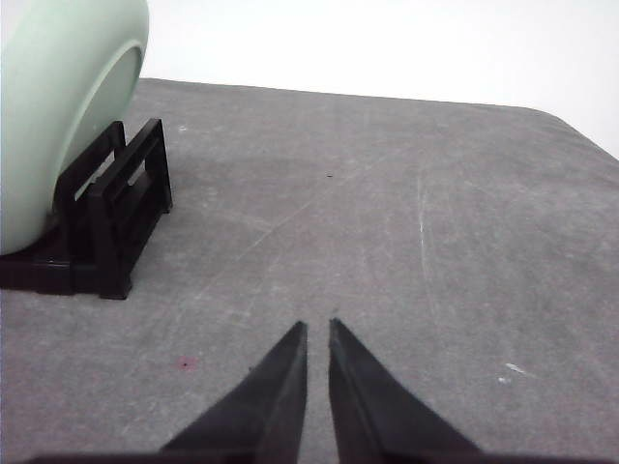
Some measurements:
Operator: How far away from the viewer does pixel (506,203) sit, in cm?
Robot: 43.7cm
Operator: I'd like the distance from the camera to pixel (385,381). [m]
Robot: 0.089m
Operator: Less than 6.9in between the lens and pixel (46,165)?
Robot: nope
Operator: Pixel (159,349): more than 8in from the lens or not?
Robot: yep
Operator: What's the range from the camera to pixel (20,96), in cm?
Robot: 19.3cm
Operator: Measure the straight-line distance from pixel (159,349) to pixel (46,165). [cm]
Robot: 11.5cm
